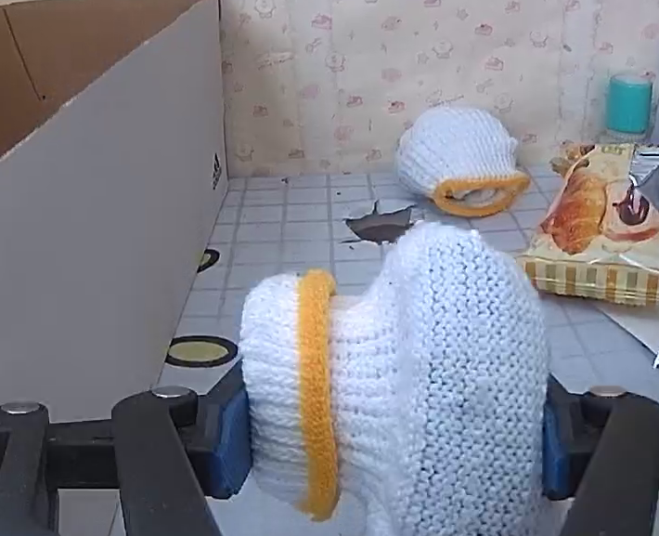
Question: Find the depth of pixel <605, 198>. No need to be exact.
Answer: roughly 0.28 meters

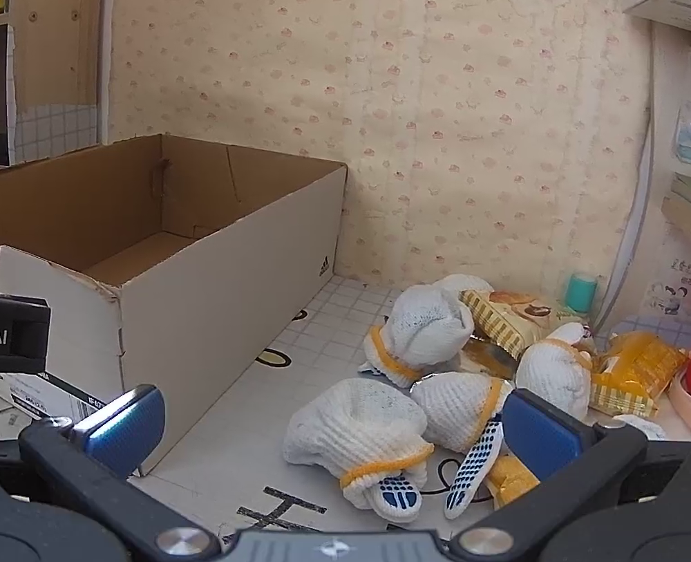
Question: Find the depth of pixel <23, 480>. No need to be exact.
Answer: roughly 0.07 meters

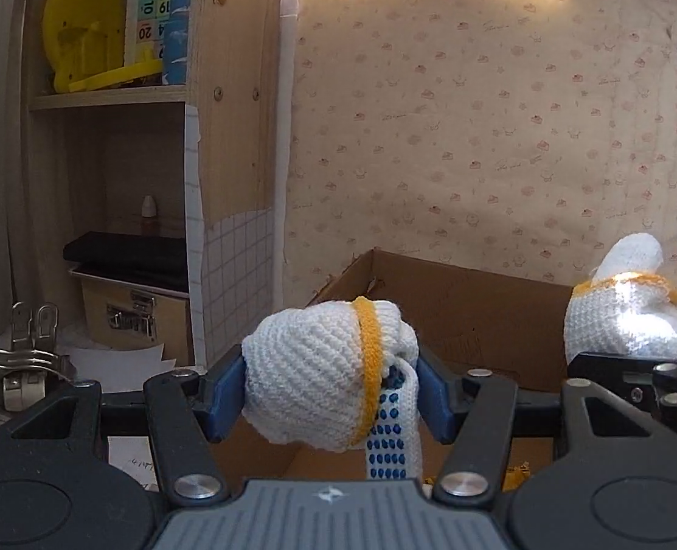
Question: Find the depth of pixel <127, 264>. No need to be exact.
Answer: roughly 0.38 meters

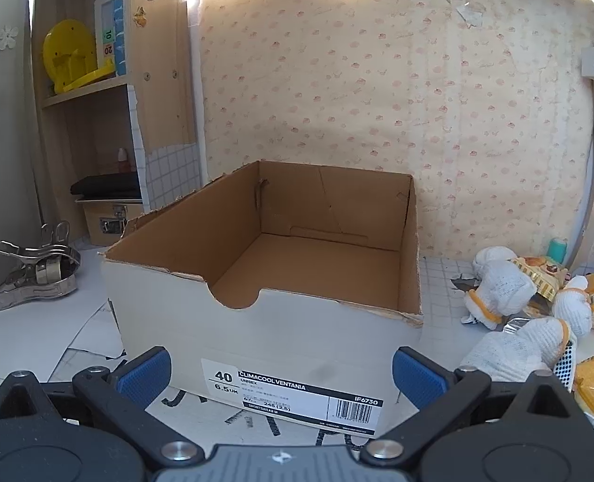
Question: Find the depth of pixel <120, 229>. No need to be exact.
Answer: roughly 0.48 meters

